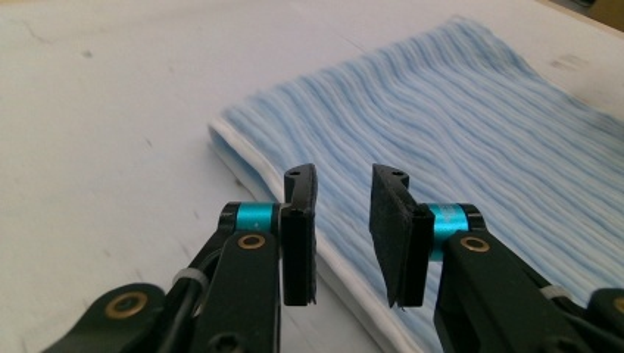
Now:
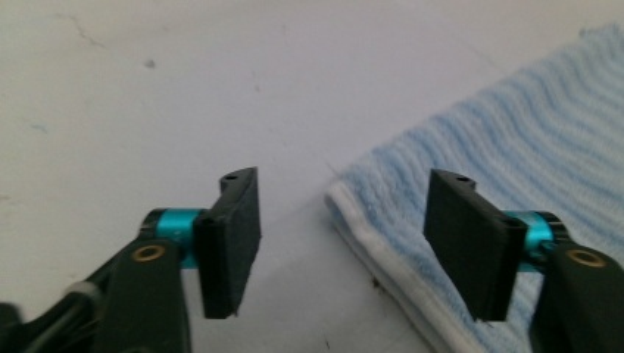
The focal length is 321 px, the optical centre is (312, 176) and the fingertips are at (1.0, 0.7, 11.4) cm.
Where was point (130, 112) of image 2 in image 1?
[68, 86]
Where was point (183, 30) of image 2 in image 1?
[117, 31]
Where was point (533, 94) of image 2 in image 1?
[381, 65]
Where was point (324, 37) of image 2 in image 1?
[229, 33]
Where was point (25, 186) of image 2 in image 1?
out of view
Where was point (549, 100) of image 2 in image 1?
[394, 70]
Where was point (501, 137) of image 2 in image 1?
[350, 90]
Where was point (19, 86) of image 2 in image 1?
out of view
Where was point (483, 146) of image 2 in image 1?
[334, 94]
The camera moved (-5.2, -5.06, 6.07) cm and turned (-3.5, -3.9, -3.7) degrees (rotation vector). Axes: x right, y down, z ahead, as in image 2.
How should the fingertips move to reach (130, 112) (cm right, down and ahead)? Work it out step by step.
In image 1: (68, 86)
Lens distortion: small
Without the rotation = (68, 86) rotated by (3.5, 3.9, 3.7) degrees = (103, 55)
Parallax in y = 55 − 112 = -57 px
Pixels from centre = 55 − 176 = -121 px
Depth = (focal length × move down − pixels from centre × move ahead) / parallax = (321 × (-5.06) − (-121) × 6.07) / (-57) = (-1624.26 − (-734.47)) / (-57) = -889.79 / (-57) = 15.6 cm
Right of the camera = (x − centre x) × depth / focal length = (130 − 312) × 15.6 / 321 = -8.8 cm
Down from the camera = (y − centre y) × depth / focal length = (112 − 176) × 15.6 / 321 = -3.1 cm
Offset = (right, down, depth) − fingertips = (-8.8, -3.1, 15.6) − (1.0, 0.7, 11.4) = (-9.8, -3.8, 4.2) cm
Between the fingers? no
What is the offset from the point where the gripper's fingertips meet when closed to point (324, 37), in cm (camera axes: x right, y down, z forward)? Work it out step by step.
In image 1: (229, 33)
Lens distortion: small
Without the rotation = (229, 33) rotated by (3.5, 3.9, 3.7) degrees = (260, 7)
Parallax in x = 260 − 324 = -64 px
Pixels from centre = 260 − 312 = -52 px
Depth = (focal length × move right − pixels from centre × move ahead) / parallax = (321 × (-5.2) − (-52) × 6.07) / (-64) = (-1669.2 − (-315.64)) / (-64) = -1353.56 / (-64) = 21.1 cm
Right of the camera = (x − centre x) × depth / focal length = (324 − 312) × 21.1 / 321 = 0.8 cm
Down from the camera = (y − centre y) × depth / focal length = (37 − 176) × 21.1 / 321 = -9.1 cm
Offset = (right, down, depth) − fingertips = (0.8, -9.1, 21.1) − (1.0, 0.7, 11.4) = (-0.2, -9.8, 9.7) cm
Between the fingers? no
